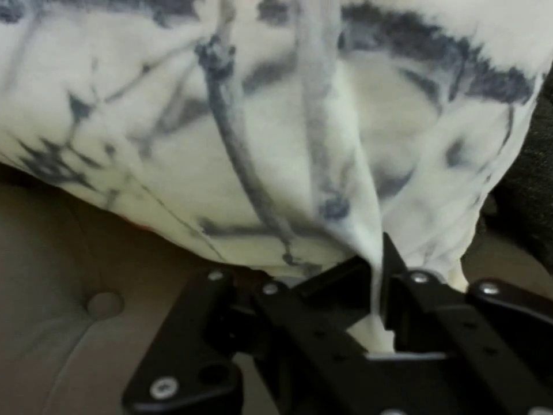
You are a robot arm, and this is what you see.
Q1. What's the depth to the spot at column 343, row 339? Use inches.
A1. 4 in.

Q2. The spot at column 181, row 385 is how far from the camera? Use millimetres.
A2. About 86 mm.

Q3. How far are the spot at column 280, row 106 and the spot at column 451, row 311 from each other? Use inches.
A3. Roughly 3 in in a straight line.

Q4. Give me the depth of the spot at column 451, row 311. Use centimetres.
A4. Somewhere near 10 cm.

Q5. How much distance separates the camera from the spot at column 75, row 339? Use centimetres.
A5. About 23 cm from the camera.

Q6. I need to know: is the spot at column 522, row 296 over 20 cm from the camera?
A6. no

